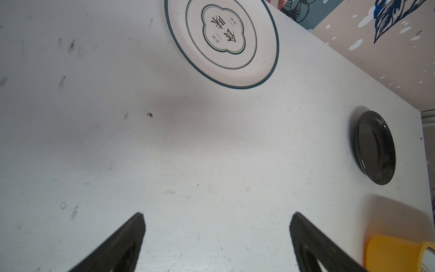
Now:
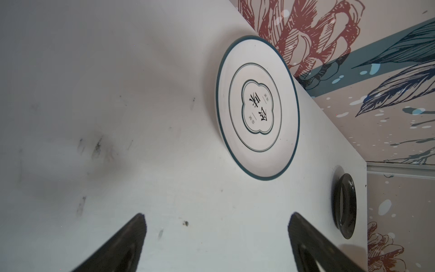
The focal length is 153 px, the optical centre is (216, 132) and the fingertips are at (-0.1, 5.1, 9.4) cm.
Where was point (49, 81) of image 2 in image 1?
out of view
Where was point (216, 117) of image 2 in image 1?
[169, 31]
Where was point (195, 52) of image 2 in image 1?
out of view
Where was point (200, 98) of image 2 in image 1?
[158, 19]
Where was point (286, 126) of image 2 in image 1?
[262, 49]
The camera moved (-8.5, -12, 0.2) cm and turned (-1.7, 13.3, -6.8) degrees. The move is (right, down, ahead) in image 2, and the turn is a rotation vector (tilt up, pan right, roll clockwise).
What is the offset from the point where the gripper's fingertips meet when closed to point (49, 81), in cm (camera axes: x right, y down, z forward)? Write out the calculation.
Same point in image 1: out of view, so can't triangulate
Estimated depth ≈ 9.8 cm
Right of the camera ≈ -10.8 cm
Down from the camera ≈ -3.1 cm
From the fingertips = (right, down, depth) - fingertips = (-10.8, -3.1, 9.8) - (-0.1, 5.1, 9.4) = (-10.7, -8.2, 0.4) cm
Between the fingers? no
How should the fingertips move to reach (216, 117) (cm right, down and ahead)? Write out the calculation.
Same point in image 1: (169, 31)
Lens distortion: small
Corrected for the turn = (169, 31) rotated by (1.7, -13.3, 6.8) degrees = (140, 6)
Shift in y = 6 - 117 = -111 px
Pixels from centre = 6 - 132 = -126 px
Depth = (focal length × move down - pixels from centre × move ahead) / shift = (153 × (-12) - (-126) × 0.2) / (-111) = (-1836 - (-25.2)) / (-111) = -1810.8 / (-111) = 16.3 cm
Right of the camera = (x - centre x) × depth / focal length = (216 - 216) × 16.3 / 153 = 0.0 cm
Down from the camera = (y - centre y) × depth / focal length = (117 - 132) × 16.3 / 153 = -1.6 cm
From the fingertips = (right, down, depth) - fingertips = (0.0, -1.6, 16.3) - (-0.1, 5.1, 9.4) = (0.1, -6.7, 6.9) cm
Between the fingers? no
